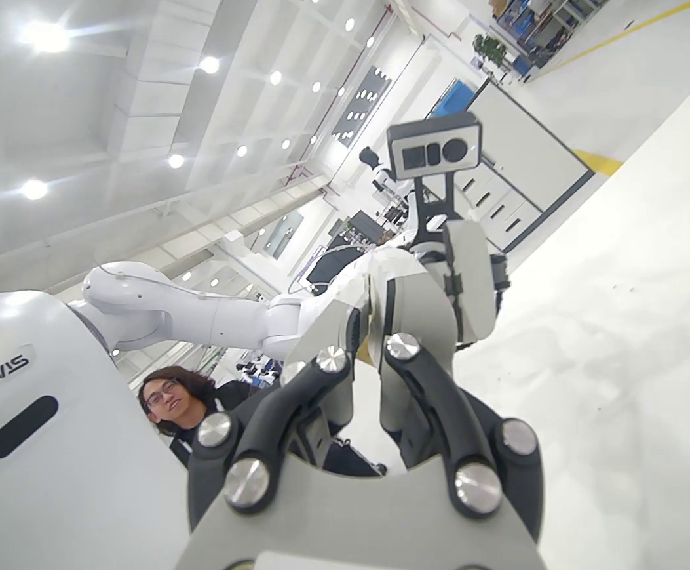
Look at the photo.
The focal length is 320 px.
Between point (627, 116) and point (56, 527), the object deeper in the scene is point (627, 116).
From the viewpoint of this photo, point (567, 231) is 0.47 metres away.
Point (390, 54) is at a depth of 5.37 metres.
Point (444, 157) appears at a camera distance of 0.23 metres.
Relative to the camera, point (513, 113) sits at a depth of 1.93 metres.
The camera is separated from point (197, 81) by 3.34 metres.
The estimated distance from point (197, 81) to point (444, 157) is 4.20 metres.
